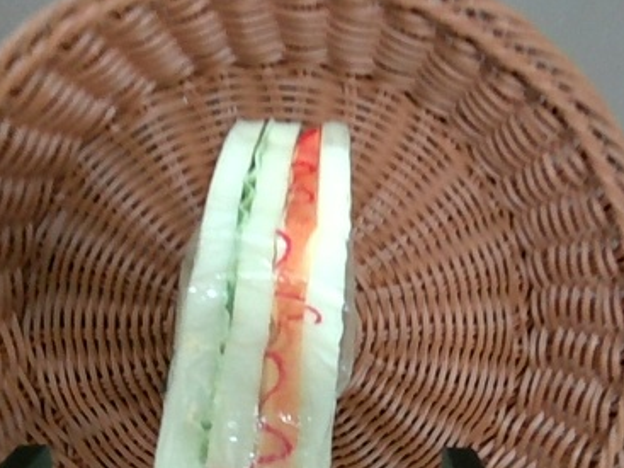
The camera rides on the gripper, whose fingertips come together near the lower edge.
the round reddish-brown basket located at (509, 251) side-to-side offset from the fingertips ... Right by 10cm.
distance camera to the round reddish-brown basket located at (509, 251) ... 29cm.
